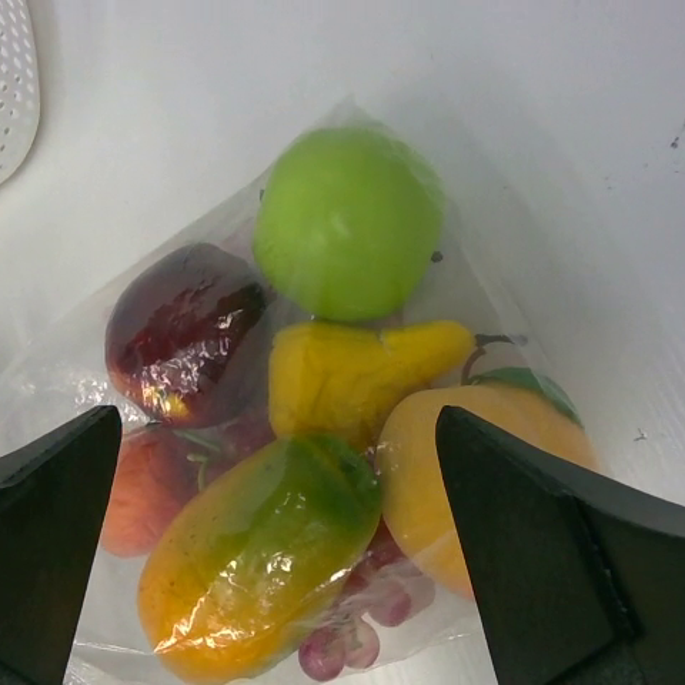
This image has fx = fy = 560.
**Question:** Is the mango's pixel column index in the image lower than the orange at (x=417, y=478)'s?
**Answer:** yes

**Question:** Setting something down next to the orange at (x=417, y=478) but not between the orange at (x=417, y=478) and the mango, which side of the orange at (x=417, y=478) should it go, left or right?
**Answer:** right

